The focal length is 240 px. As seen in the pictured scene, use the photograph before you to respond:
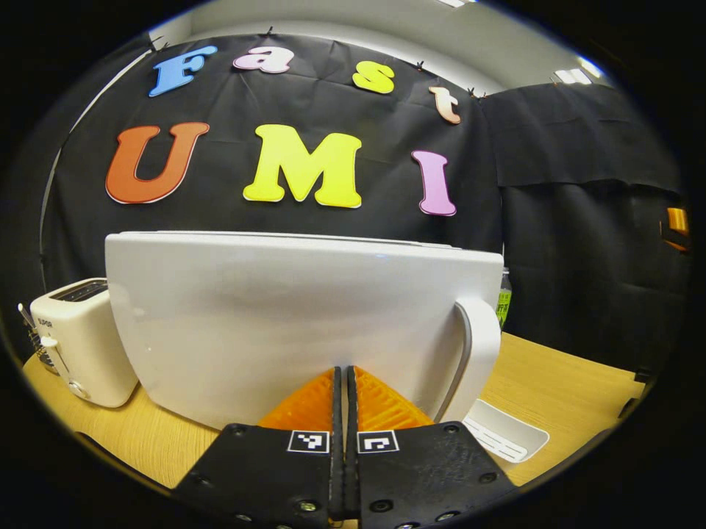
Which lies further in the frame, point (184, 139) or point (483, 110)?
point (483, 110)

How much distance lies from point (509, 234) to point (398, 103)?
78.4cm

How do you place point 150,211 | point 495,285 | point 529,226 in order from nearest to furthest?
1. point 495,285
2. point 150,211
3. point 529,226

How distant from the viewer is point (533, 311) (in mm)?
753

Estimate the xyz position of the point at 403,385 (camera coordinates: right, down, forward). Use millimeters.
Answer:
(36, 97, 144)

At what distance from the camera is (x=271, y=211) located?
1.909 feet

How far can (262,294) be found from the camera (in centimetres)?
12.2

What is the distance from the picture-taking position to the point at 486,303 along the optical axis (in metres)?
0.14

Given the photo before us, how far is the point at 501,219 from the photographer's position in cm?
89.4

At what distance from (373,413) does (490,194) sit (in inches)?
42.27

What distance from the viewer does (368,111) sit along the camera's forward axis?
67.2cm

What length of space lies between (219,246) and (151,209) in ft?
1.86

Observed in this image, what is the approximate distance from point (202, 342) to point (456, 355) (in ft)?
0.57

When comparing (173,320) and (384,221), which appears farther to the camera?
(384,221)

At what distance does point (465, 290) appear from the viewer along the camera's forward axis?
14.3 cm

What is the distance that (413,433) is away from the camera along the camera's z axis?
6.3 centimetres

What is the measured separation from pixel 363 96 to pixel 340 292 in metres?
0.89

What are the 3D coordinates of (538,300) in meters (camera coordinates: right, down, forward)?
(0.770, 0.161, 0.740)

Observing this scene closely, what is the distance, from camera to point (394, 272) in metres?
0.13

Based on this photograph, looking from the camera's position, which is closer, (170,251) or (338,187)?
(170,251)

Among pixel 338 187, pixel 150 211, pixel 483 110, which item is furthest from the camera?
pixel 483 110

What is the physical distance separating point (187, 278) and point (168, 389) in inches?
4.59

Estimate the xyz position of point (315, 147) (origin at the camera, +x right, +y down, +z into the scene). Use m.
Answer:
(-0.111, -0.398, 0.615)
